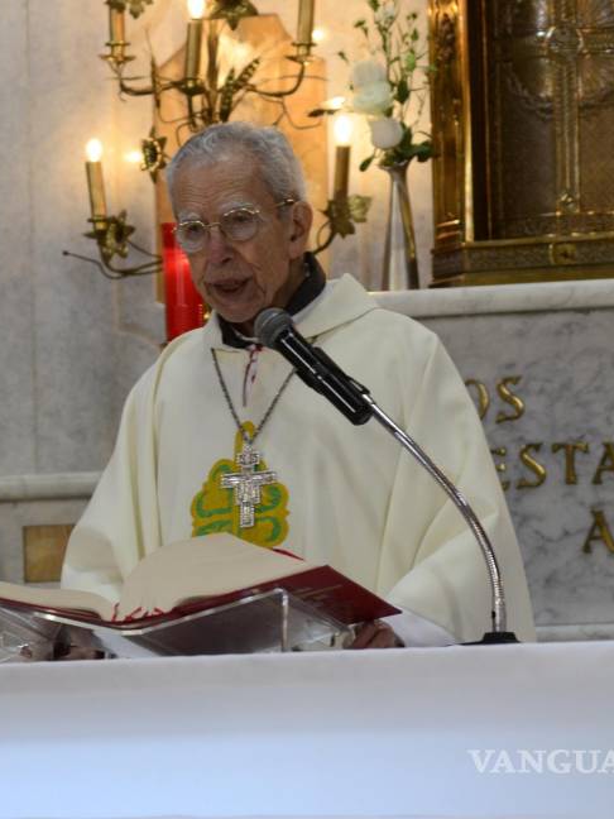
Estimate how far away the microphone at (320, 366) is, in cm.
402.4
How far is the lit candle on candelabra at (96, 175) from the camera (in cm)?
915.6
